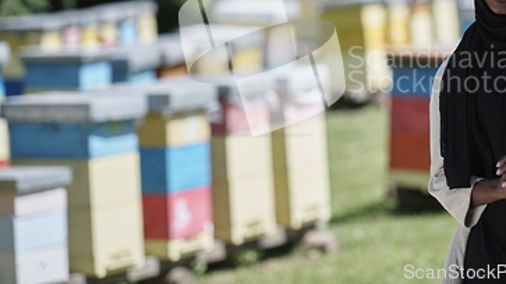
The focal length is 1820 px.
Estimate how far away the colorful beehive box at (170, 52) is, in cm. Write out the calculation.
Opposite edges: (171, 33), (171, 76)
Actual span ≈ 36.6 cm
Span in pixels = 76 - 33 = 43 px
Depth = focal length × actual span / span in pixels = 1820 × 36.6 / 43 = 1549.1 cm
